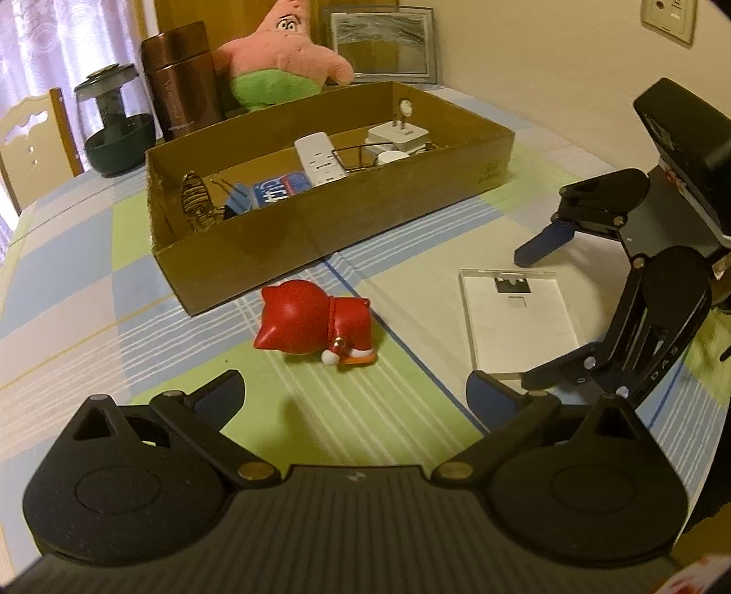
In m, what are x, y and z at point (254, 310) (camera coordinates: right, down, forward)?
(-0.072, 0.014, 0.235)

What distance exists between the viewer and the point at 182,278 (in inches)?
8.02

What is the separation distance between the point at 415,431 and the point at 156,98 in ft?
1.75

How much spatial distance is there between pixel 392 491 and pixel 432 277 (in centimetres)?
20.8

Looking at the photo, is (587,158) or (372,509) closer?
(372,509)

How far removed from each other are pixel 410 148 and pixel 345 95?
0.419 ft

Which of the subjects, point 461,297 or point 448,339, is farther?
point 461,297

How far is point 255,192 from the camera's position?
10.94 inches

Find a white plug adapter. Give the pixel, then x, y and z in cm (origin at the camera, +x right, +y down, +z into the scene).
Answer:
[397,135], at (4.5, -17.3, 35.3)

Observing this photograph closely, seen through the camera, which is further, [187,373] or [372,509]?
[187,373]

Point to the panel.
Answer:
(516, 320)

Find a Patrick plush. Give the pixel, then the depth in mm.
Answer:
[278,55], 413 mm

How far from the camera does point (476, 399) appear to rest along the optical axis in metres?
0.12

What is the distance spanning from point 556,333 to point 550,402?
0.15m

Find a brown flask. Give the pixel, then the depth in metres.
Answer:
(180, 87), 0.381 metres

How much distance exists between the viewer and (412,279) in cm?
25.1

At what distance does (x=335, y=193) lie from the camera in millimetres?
227

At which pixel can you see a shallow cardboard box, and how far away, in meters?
(328,215), 0.238 meters

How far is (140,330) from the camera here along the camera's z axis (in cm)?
22.1

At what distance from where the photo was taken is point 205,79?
40.3 centimetres

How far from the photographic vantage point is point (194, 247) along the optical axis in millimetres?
195

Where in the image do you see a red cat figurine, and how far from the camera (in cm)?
(315, 329), 18.9 cm

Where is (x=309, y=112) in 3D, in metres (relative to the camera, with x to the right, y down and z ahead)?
(-0.059, -0.222, 0.385)
